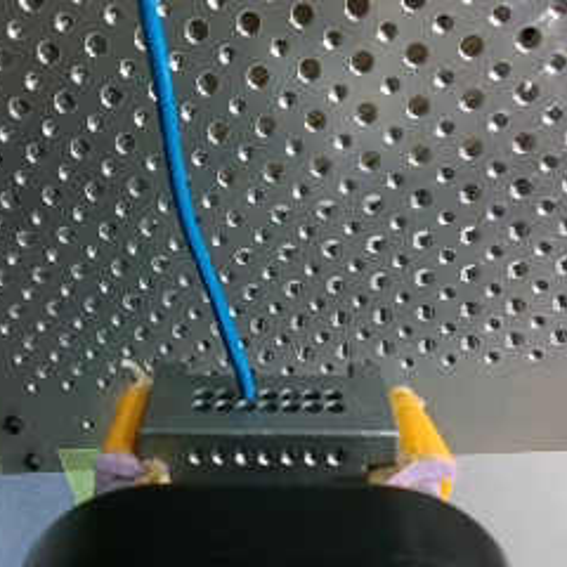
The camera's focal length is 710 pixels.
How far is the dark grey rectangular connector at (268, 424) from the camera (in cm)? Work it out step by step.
Physical size ≈ 4.2 cm
Edge pixels: (145, 424), (393, 424)
Apparent size = 393 - 145 = 248 px
Depth = focal length × physical size / apparent size = 710 × 4.2 / 248 = 12.0 cm
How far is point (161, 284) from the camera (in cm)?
33.9
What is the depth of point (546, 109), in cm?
27.7
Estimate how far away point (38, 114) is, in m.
0.295
